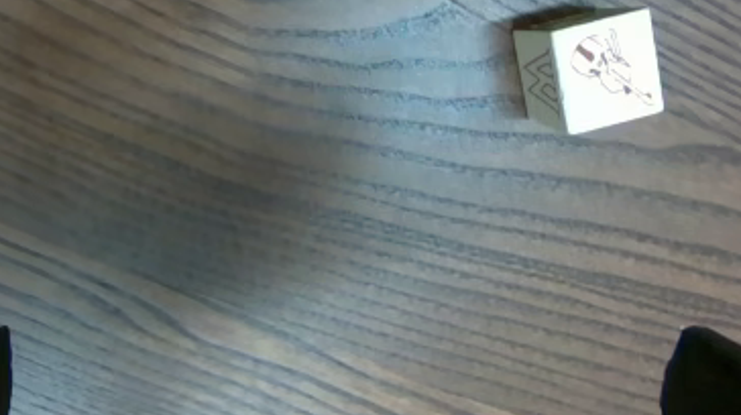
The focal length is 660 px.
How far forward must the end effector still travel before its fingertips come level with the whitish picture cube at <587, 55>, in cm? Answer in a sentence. The forward distance from the fingertips along the tool axis to the whitish picture cube at <587, 55> is 10.8 centimetres.
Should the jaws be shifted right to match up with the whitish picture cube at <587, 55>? Yes.
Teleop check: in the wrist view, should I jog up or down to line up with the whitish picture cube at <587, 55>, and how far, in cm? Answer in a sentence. The tool-frame vertical offset from the gripper line to the whitish picture cube at <587, 55> comes out to 0.8 centimetres up.
